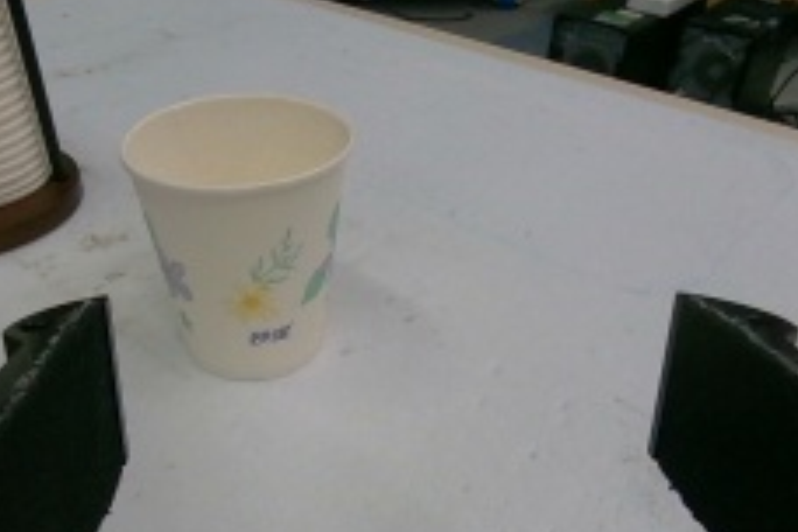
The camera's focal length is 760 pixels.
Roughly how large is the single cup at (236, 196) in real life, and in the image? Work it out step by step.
Real size ≈ 9.9 cm
Edge pixels: (236, 96), (236, 379)
Size in the image = 379 - 96 = 283 px
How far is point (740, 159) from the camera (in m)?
0.408
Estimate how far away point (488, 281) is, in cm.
32.3
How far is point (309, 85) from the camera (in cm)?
49.0
